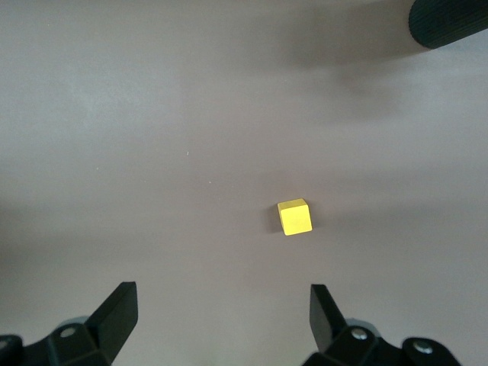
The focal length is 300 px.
**Question:** find the forward offset of the yellow block from the fingertips along the gripper's pointing direction
[A] 18.4 centimetres
[B] 35.6 centimetres
**Answer:** [B]

**Question:** Test item: indicate whether the yellow block is located left or right of the gripper.
[A] right
[B] left
**Answer:** [A]

